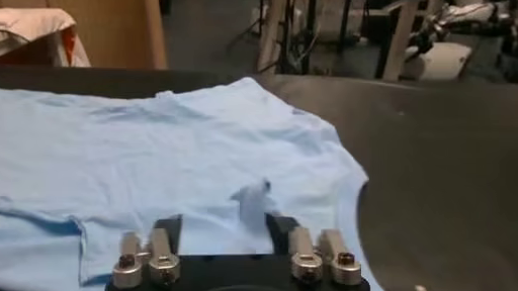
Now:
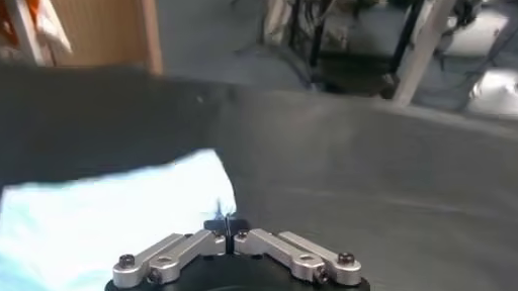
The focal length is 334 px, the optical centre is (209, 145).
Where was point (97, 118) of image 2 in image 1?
[131, 70]
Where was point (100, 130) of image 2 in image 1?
[134, 75]
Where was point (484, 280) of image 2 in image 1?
[358, 124]
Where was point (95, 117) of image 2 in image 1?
[129, 70]
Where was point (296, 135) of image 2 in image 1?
[263, 73]
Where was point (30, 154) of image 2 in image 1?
[92, 87]
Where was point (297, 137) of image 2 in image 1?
[264, 74]
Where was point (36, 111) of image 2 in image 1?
[88, 68]
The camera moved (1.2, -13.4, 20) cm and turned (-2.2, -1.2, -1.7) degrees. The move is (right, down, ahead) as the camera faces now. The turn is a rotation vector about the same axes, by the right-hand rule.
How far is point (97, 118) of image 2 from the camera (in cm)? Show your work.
Match in image 1: (131, 70)
Lens distortion: small
With the camera's turn undone = (131, 70) rotated by (2.2, 1.2, 1.7) degrees = (140, 55)
Parallax in y = 55 - 118 = -63 px
Pixels from centre = 55 - 145 = -90 px
Depth = (focal length * move down - pixels from centre * move ahead) / parallax = (334 * (-13.4) - (-90) * 20) / (-63) = (-4475.6 - (-1800)) / (-63) = -2675.6 / (-63) = 42.5 cm
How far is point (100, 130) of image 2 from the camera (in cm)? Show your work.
Match in image 1: (134, 75)
Lens distortion: small
With the camera's turn undone = (134, 75) rotated by (2.2, 1.2, 1.7) degrees = (143, 60)
Parallax in y = 60 - 130 = -70 px
Pixels from centre = 60 - 145 = -85 px
Depth = (focal length * move down - pixels from centre * move ahead) / parallax = (334 * (-13.4) - (-85) * 20) / (-70) = (-4475.6 - (-1700)) / (-70) = -2775.6 / (-70) = 39.7 cm
